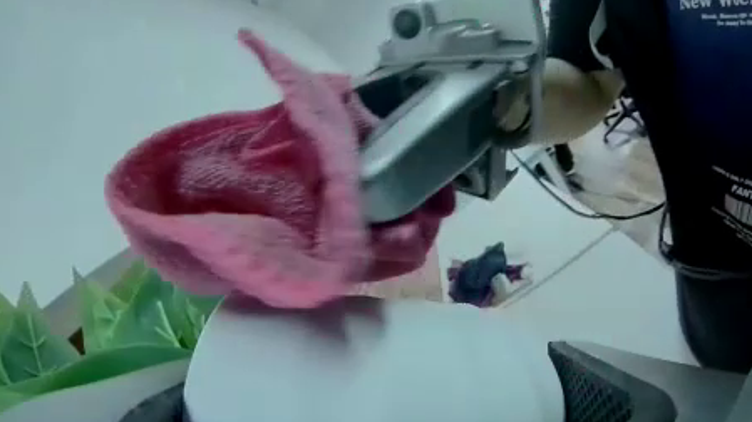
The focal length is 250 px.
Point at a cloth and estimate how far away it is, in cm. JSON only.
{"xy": [471, 277], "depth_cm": 80.6}
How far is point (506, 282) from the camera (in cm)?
75.2
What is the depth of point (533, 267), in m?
0.75
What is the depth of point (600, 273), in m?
0.56
